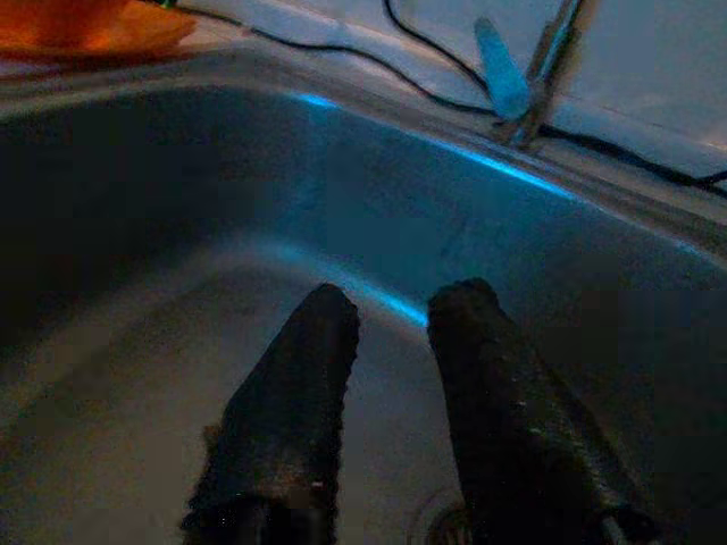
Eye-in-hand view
[request] Which of these is closer to the viewer: pixel 659,269 or pixel 554,127?
1. pixel 554,127 2. pixel 659,269
[reply] 2
[request] Give me the range from the camera to pixel 464,298.
1. 3.5 inches 2. 5.9 inches
[reply] 1
[request] Find the distance between pixel 31,55 and the camera.
1. 43.7 inches 2. 11.5 inches 3. 22.4 inches 4. 85.2 inches
[reply] 2
[request] Based on this photo, what's the distance between pixel 205,240 and pixel 587,110?
1. 13.6 inches 2. 8.7 inches
[reply] 1
[request] is the camera less than 10 inches away from pixel 205,240
1. No 2. Yes
[reply] 1
[request] Between pixel 352,234 and pixel 464,298, what's the distance?
1. 107.0 inches 2. 52.5 inches 3. 12.7 inches 4. 25.8 inches
[reply] 3
[request] If I'm looking through this camera, how far away is pixel 352,234?
1. 26.5 inches 2. 9.7 inches 3. 5.8 inches 4. 16.0 inches
[reply] 4
